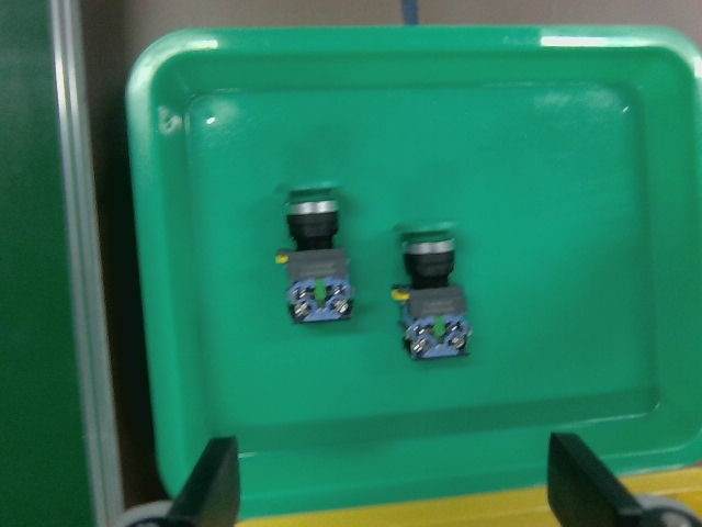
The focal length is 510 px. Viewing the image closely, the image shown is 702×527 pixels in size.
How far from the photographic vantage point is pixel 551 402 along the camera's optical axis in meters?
0.318

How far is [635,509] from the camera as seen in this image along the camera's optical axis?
0.358 feet

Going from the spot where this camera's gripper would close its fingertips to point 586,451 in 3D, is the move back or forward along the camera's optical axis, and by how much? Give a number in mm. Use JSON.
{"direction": "back", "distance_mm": 28}

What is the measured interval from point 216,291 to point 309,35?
151mm

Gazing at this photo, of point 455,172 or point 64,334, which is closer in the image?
point 64,334

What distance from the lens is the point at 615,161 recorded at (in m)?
0.319

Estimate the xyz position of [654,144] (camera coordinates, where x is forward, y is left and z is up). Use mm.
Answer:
(317, -186, 73)

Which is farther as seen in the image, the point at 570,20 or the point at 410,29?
the point at 570,20

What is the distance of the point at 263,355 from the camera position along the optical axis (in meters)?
0.299

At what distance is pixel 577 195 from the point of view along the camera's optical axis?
31.6 centimetres

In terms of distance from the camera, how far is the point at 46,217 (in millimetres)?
216

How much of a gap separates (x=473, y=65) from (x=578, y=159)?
90 millimetres

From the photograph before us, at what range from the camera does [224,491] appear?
129mm

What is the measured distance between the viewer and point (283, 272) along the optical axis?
0.299 m

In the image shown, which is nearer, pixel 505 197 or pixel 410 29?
pixel 410 29

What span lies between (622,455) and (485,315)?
4.40 inches

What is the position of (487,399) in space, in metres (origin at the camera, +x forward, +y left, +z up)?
(0.314, -0.081, -0.086)

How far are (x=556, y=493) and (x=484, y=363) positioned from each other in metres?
0.175

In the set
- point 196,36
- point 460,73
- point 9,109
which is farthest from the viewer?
point 460,73

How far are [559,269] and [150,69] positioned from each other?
260mm

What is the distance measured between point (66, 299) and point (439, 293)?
18.3 cm

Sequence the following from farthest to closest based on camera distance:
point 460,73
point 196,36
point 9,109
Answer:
point 460,73
point 196,36
point 9,109

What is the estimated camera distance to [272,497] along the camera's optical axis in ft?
0.902

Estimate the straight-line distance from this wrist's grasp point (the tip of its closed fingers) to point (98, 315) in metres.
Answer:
0.144

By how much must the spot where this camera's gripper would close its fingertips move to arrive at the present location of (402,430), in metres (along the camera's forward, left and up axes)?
(0.150, -0.016, -0.044)

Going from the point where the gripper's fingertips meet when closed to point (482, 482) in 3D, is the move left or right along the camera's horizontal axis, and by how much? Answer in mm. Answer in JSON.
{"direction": "right", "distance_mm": 59}

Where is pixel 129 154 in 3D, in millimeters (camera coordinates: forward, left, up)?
(259, 116, 54)
